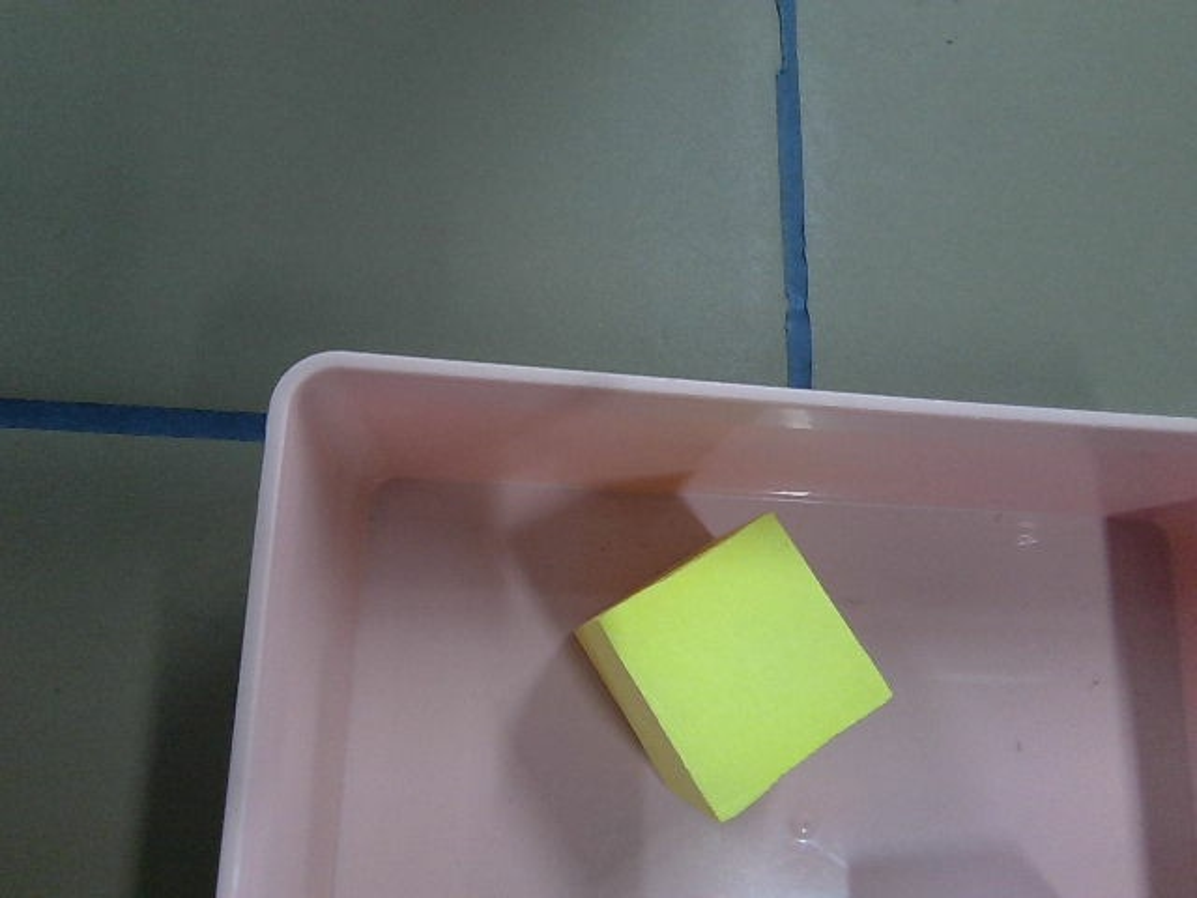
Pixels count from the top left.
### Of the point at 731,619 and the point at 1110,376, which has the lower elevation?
point at 1110,376

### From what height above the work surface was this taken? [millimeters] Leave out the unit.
304

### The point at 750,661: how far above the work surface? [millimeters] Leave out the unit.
62

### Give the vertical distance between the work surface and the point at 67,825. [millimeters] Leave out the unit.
0

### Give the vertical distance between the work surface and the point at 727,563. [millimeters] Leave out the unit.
62

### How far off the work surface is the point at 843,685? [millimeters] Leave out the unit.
62

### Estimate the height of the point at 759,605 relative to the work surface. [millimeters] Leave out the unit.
62

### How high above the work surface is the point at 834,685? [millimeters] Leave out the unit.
62

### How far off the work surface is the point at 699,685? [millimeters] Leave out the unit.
62

